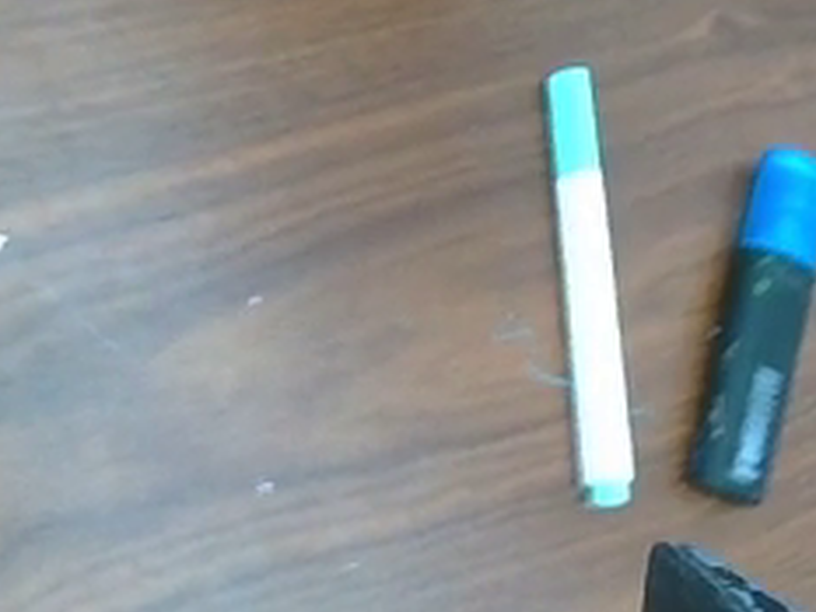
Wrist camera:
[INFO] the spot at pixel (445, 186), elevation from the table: 0.000 metres
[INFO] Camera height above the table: 0.317 metres
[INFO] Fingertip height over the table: 0.177 metres
